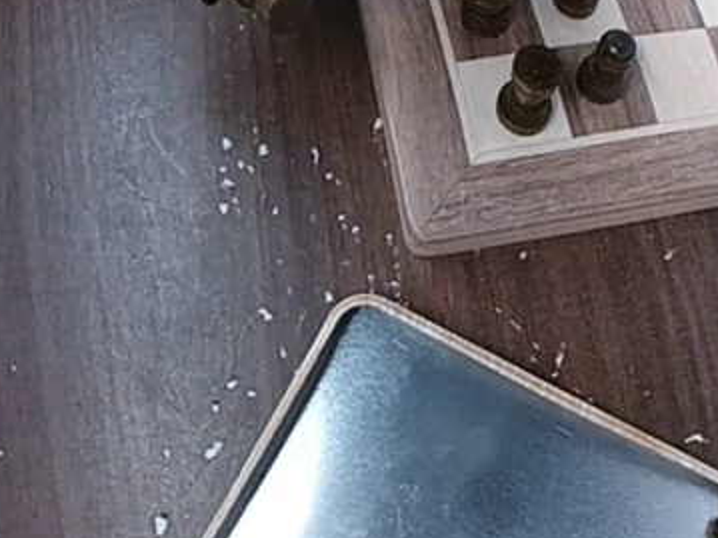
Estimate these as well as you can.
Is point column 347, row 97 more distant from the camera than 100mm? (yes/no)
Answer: yes
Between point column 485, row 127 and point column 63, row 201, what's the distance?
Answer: about 151mm
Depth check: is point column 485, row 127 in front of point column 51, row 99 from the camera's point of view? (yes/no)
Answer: yes
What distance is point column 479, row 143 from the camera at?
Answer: about 199mm
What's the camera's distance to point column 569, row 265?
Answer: about 216mm
